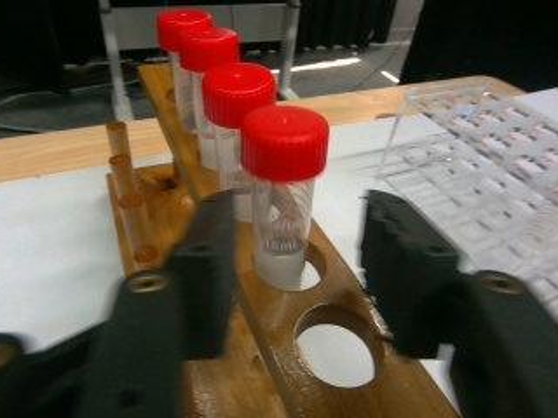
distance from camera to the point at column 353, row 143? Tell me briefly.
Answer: Maybe 34.3 cm.
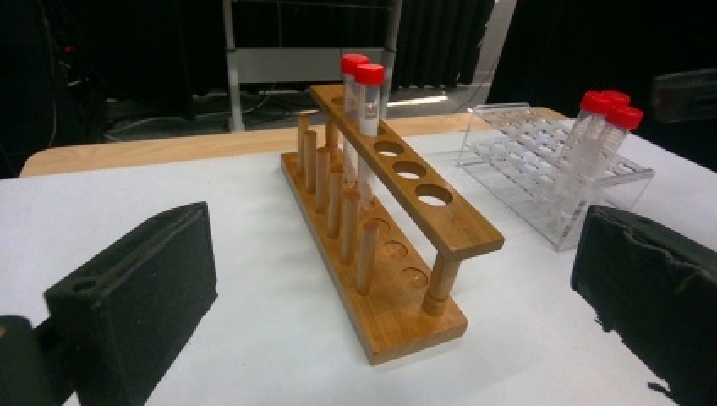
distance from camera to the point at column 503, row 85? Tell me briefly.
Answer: Maybe 152.1 cm.
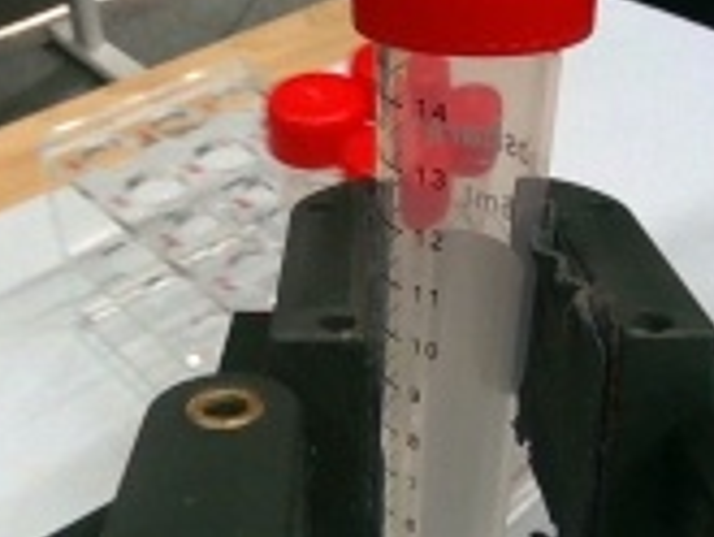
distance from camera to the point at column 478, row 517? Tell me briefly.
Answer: Maybe 10.0 cm.
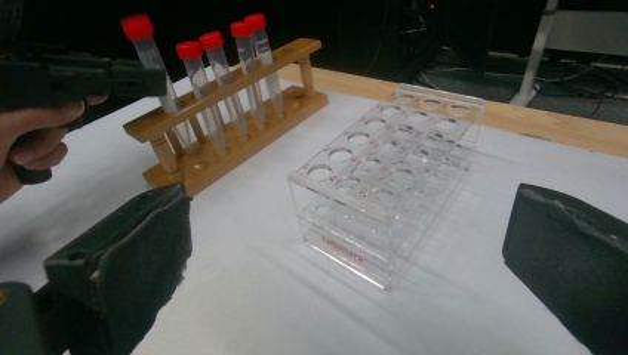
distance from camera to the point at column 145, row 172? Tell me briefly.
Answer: Maybe 35.0 cm.
